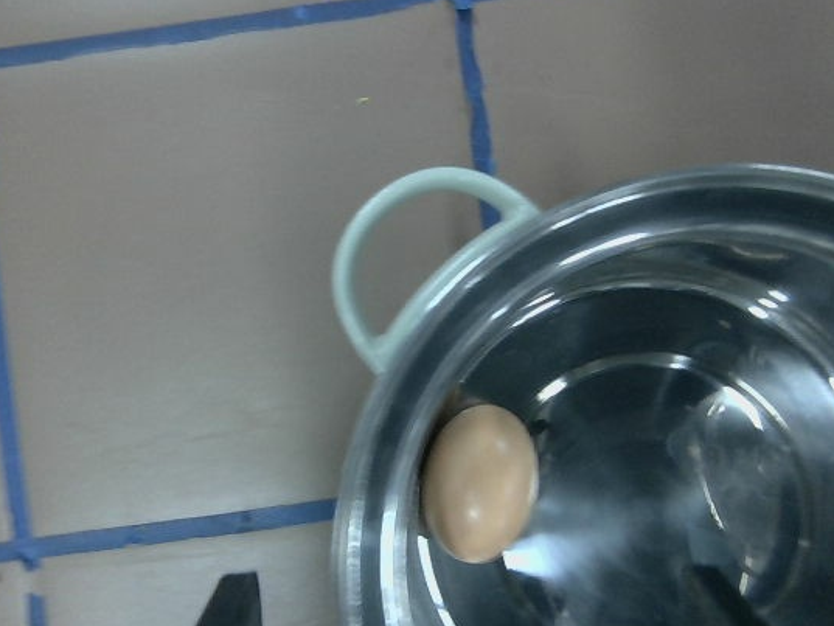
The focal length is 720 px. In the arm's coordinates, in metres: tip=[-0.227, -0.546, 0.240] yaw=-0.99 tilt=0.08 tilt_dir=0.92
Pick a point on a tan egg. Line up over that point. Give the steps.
Tan egg: pixel (479, 472)
Spot straight below the gripper: (449, 470)
Error right in the image ≈ 0.012 m
Error up in the image ≈ -0.002 m
Image right, in the arm's axes = (cos(yaw), sin(yaw)) = (cos(-0.99), sin(-0.99)) = (0.549, -0.836)
Image up, in the arm's axes = (-sin(yaw), cos(yaw)) = (0.836, 0.549)
Move = error right × image right + error up × image up = 0.012 × (0.549, -0.836) + (-0.002) × (0.836, 0.549) = (0.005, -0.011) m
Goal = tip + move = (-0.227, -0.546) + (0.005, -0.011) = (-0.222, -0.557) m
Length of the move = √(0.005² + (-0.011)²) = 0.012 m
Lined up before the move (within 0.02 m)? 0.012 < 0.02, so yes
